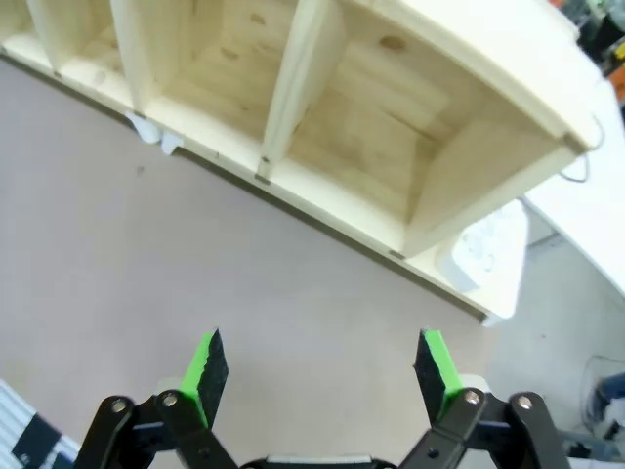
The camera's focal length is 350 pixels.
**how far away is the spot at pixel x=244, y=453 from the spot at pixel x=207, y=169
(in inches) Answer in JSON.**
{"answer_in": 14.8}

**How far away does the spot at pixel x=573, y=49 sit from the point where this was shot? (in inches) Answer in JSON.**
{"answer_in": 9.0}

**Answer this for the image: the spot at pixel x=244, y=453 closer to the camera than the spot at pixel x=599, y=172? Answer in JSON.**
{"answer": true}

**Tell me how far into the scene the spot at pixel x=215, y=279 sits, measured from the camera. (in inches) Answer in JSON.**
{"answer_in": 16.9}

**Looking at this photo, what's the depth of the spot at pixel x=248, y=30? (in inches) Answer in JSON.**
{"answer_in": 17.0}

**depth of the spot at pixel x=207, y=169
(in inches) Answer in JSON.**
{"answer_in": 18.5}

